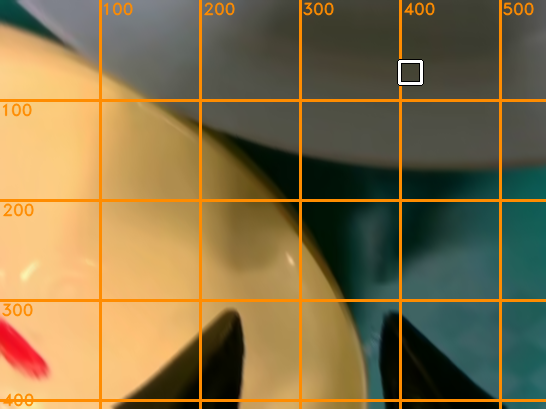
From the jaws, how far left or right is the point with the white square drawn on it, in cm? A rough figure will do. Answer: right by 2 centimetres
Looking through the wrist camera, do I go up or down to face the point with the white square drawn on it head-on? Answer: up
